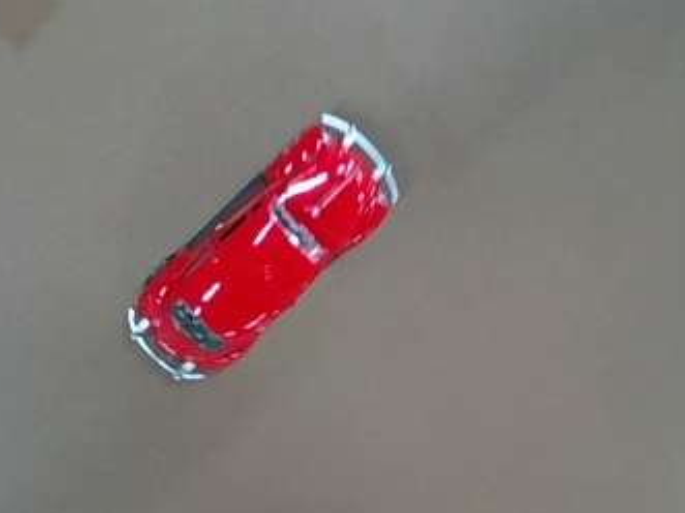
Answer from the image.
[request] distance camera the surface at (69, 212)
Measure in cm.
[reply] Approx. 30.6 centimetres.
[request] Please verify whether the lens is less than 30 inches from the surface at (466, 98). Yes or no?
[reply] Yes.
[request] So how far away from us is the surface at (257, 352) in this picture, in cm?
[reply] Approx. 32.6 centimetres.
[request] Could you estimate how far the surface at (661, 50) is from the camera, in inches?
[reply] Approx. 13.1 inches.
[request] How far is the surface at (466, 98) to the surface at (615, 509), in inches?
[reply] Approx. 7.8 inches.
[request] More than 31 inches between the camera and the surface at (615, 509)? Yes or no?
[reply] No.
